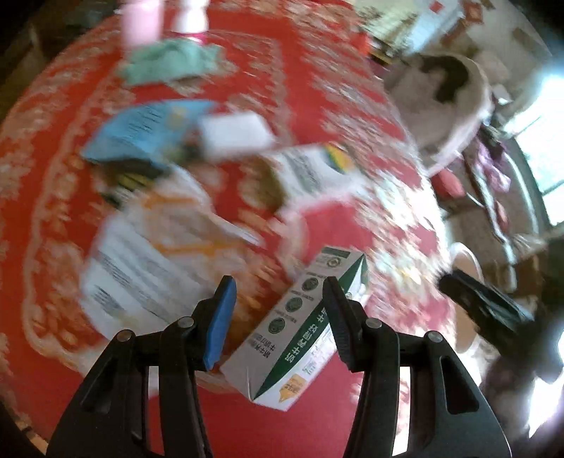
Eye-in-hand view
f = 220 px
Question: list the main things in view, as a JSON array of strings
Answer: ["white and green carton", "clear plastic packaging", "blue packet", "small white item", "teal cloth", "pink container", "red patterned tablecloth", "black gripper fingers"]

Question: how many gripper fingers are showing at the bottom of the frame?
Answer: two fingers

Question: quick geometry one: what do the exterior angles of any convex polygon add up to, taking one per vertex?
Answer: They always add up to 360 degrees.

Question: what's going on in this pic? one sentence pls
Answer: A black gripper is reaching toward a white and green carton on a red patterned tablecloth, with plastic packaging and other blurry items behind it.

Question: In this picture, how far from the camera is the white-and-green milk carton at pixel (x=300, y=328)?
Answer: 114 millimetres

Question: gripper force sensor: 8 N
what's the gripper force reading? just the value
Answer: 8 N

